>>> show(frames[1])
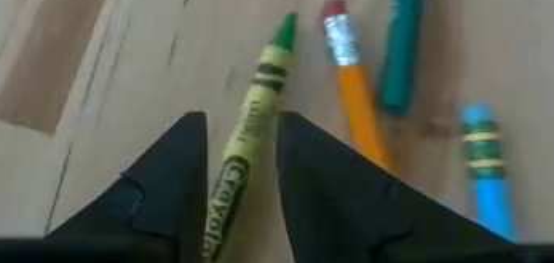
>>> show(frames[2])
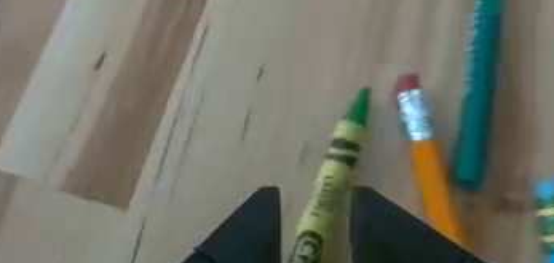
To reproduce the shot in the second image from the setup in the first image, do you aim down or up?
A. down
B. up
B
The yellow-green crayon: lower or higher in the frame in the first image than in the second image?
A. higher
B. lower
A
